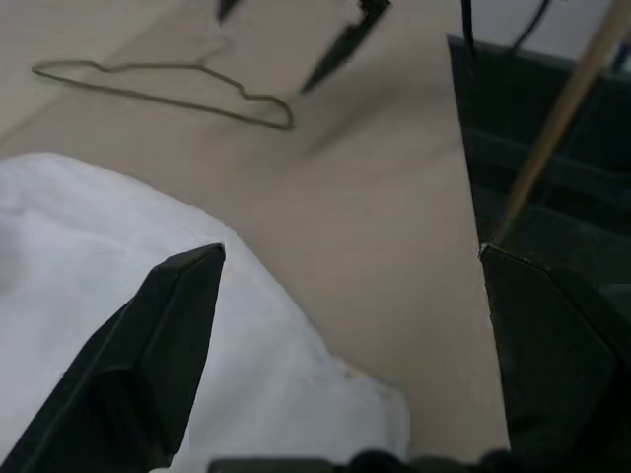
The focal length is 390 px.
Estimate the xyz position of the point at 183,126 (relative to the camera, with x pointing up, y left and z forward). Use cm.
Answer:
(10.0, 11.6, 34.2)

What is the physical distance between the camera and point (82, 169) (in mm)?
275

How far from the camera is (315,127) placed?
0.34 metres

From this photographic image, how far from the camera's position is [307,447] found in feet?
0.53

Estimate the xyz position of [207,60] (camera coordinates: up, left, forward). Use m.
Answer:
(0.204, 0.122, 0.439)

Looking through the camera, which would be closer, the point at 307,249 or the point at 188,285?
the point at 188,285

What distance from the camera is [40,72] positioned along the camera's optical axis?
16.59 inches

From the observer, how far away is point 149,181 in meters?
0.29

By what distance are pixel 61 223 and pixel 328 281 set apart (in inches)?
6.87

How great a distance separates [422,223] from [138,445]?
22.6cm

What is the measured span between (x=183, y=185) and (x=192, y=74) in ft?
0.64

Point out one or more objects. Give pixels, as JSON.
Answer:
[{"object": "hanger", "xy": [167, 89]}]

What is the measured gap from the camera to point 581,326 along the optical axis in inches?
2.63

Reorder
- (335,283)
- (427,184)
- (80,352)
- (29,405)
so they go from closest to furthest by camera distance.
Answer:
(80,352), (29,405), (335,283), (427,184)

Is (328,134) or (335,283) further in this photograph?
(328,134)

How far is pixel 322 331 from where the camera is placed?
7.96 inches

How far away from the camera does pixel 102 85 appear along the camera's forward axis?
0.40 metres

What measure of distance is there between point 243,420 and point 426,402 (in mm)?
83
